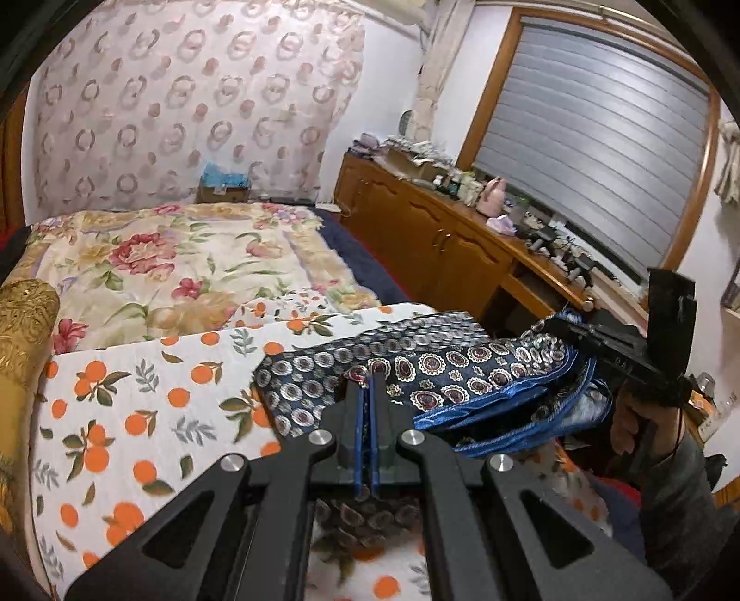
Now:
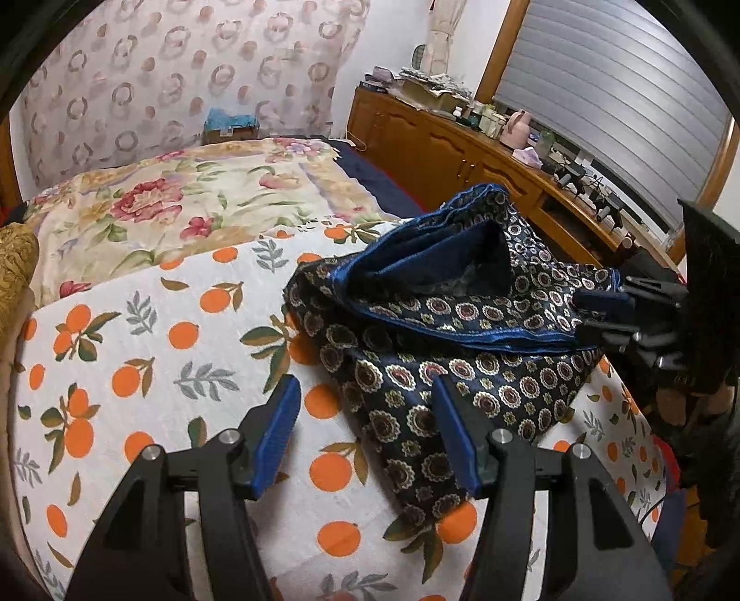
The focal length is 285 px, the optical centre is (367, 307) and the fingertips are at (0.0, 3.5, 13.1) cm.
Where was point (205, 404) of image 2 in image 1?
[193, 447]
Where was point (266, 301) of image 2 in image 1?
[239, 378]
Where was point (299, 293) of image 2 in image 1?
[264, 378]
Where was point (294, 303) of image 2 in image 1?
[260, 384]
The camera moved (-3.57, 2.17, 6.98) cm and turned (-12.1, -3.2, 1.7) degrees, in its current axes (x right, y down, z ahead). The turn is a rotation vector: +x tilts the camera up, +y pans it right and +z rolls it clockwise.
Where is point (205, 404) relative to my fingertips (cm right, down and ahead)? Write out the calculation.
In image 1: (193, 447)
Lens distortion: too large to triangulate
Depth ≈ 13.1 cm
Right of the camera ≈ -8.8 cm
Down from the camera ≈ 5.3 cm
From the fingertips = (right, down, depth) - fingertips = (-8.8, 5.3, 13.1) - (0.0, 3.5, 13.1) = (-8.8, 1.8, 0.0) cm
Would the fingertips close on that exact spot? no
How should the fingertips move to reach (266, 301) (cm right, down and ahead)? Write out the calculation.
In image 1: (239, 378)
Lens distortion: too large to triangulate
Depth ≈ 18.5 cm
Right of the camera ≈ -6.8 cm
Down from the camera ≈ -0.4 cm
From the fingertips = (right, down, depth) - fingertips = (-6.8, -0.4, 18.5) - (0.0, 3.5, 13.1) = (-6.8, -3.9, 5.4) cm
Would the fingertips close on that exact spot? no
